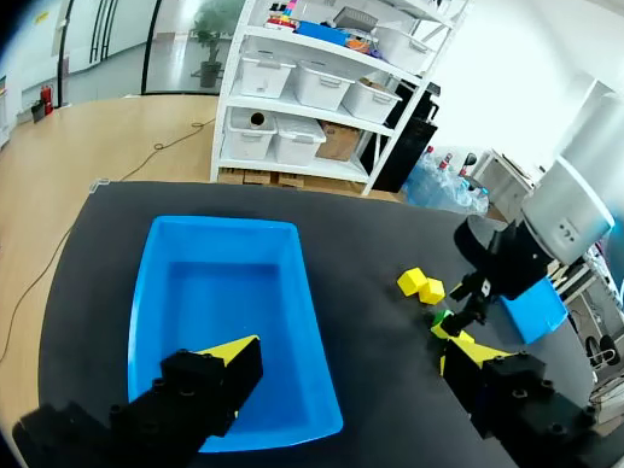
Between the spot at pixel <419, 332> and the spot at pixel <262, 413>, the greater distance from the camera belongs to the spot at pixel <419, 332>.
Looking at the spot at pixel <473, 70> and the spot at pixel <283, 352>, the camera sits closer to the spot at pixel <283, 352>.
The direct distance between the spot at pixel <419, 332> and the spot at pixel <243, 113> works out to 143 cm.
The actual distance between the spot at pixel <473, 70> and the spot at pixel <307, 245> is close to 250 cm.
The photo places the spot at pixel <392, 322> at a depth of 32 cm.
Of the spot at pixel <243, 113> and the spot at pixel <307, 245>, the one nearer the lens is the spot at pixel <307, 245>.
From the spot at pixel <392, 322> to the spot at pixel <283, 352> it is 16 cm.
